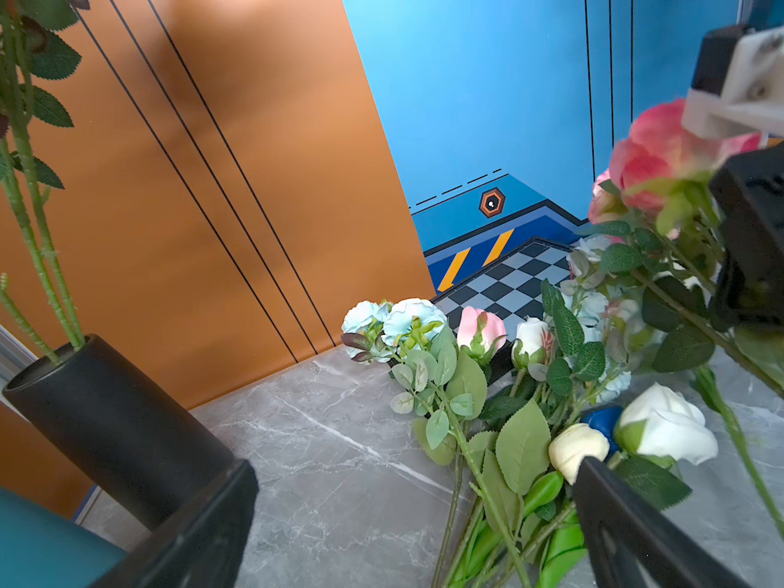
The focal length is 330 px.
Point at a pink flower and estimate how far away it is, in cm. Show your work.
Pixel: (494, 327)
Edges: (459, 326), (505, 336)
Size in the image = sqrt((505 - 459)**2 + (336 - 326)**2) = 47 px
Physical size ~ 5.1 cm
Distance = focal length * physical size / size in the image = 330 * 5.1 / 47 = 35.8 cm
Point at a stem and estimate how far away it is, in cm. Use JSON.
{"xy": [451, 515], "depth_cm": 26.8}
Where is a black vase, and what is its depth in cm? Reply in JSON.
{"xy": [92, 403], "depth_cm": 29.1}
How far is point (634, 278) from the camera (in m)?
0.233
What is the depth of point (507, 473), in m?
0.260
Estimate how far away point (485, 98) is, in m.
0.481
